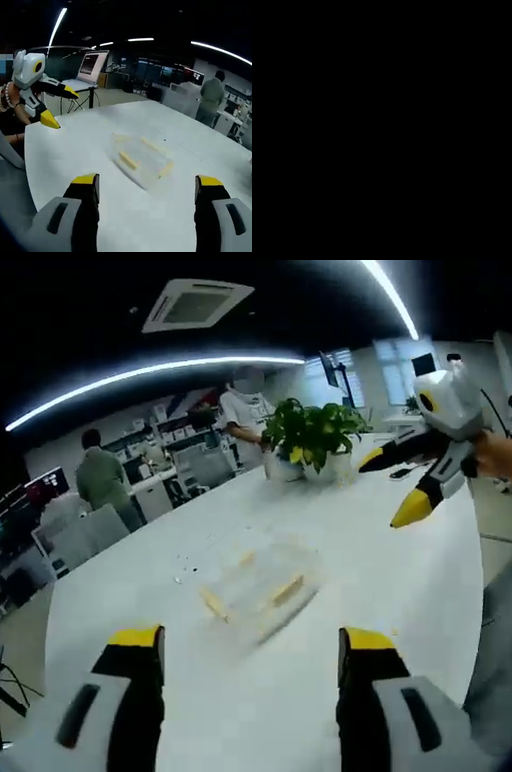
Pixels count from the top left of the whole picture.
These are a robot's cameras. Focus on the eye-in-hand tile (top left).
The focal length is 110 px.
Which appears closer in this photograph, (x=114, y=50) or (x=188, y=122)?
(x=188, y=122)

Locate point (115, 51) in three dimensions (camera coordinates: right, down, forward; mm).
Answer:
(-724, -4008, 5061)

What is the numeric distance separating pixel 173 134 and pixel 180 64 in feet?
15.529

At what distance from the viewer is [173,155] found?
16.60 inches

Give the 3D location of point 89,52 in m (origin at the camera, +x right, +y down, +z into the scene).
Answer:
(-0.323, -0.598, 0.736)

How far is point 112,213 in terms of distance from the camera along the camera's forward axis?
20.3 centimetres

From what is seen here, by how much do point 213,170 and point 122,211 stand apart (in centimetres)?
41.1

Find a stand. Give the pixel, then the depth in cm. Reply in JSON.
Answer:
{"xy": [91, 98], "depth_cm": 90.2}

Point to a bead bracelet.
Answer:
(1, 100)

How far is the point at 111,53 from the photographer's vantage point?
5177mm

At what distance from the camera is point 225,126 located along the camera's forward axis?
2044mm

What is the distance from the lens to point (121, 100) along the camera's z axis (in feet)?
12.659

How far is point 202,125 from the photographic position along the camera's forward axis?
2.736ft

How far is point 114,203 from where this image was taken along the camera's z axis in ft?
0.746

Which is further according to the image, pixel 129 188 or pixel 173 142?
pixel 173 142

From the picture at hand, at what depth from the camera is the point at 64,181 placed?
254mm

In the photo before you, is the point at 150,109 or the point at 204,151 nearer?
the point at 204,151

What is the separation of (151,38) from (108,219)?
18.147 ft

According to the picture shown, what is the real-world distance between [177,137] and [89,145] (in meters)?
0.447

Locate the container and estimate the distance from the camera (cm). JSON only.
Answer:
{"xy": [140, 155], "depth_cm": 40.3}
